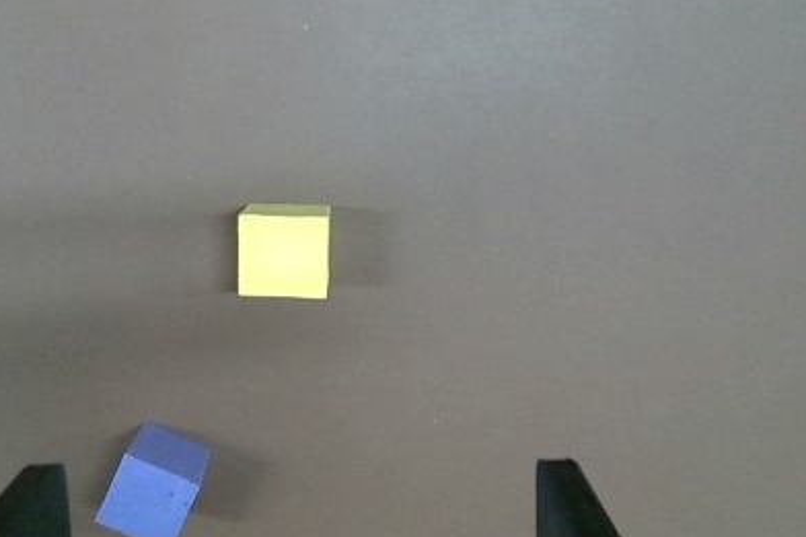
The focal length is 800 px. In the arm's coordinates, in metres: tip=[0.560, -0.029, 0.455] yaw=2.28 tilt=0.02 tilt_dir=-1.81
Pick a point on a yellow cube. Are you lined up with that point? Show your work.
Yellow cube: at (280, 235)
Going straight down, the gripper lands at: (343, 200)
Error right in the image ~ -0.043 m
Error up in the image ~ -0.017 m
Image right, in the arm's axes = (cos(yaw), sin(yaw)) = (cos(2.28), sin(2.28)) = (-0.651, 0.759)
Image up, in the arm's axes = (-sin(yaw), cos(yaw)) = (-0.759, -0.651)
Move = error right * image right + error up * image up = -0.043 * (-0.651, 0.759) + (-0.017) * (-0.759, -0.651) = (0.041, -0.022) m
Goal = tip + move = (0.560, -0.029) + (0.041, -0.022) = (0.601, -0.051) m
Distance to move = sqrt(0.041**2 + (-0.022)**2) = 0.047 m
Lined up (within 0.02 m)? 0.047 >= 0.02, so no
